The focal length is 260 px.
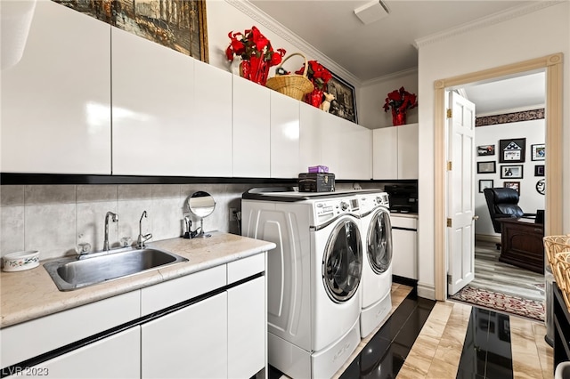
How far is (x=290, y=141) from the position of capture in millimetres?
2250

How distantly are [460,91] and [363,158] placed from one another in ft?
5.15

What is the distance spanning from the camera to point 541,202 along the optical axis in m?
5.05

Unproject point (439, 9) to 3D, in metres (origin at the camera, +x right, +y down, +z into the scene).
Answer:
(1.42, -1.66, 2.36)

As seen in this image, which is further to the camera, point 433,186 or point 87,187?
point 433,186

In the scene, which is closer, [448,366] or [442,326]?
[448,366]

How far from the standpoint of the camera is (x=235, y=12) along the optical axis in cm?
225

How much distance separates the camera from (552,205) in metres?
2.19

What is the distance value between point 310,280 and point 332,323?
358 millimetres

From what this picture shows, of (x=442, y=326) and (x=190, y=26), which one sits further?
(x=442, y=326)

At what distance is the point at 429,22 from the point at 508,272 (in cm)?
350

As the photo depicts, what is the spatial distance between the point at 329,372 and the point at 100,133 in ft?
6.34

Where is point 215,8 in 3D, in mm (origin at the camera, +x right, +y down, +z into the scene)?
(-564, -1480, 2098)

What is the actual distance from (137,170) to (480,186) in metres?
6.73

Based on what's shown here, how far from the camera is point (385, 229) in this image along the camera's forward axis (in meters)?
2.46

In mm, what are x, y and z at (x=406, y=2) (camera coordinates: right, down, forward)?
(1075, -1658, 2271)

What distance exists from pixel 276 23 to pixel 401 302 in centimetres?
315

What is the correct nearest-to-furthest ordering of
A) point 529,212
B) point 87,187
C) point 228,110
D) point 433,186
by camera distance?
point 87,187, point 228,110, point 433,186, point 529,212

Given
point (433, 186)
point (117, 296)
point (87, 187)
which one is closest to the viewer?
point (117, 296)

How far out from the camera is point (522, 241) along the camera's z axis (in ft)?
13.0

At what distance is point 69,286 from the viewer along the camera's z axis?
3.19 feet

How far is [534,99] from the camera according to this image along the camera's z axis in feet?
15.6

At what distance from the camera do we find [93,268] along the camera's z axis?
138 cm
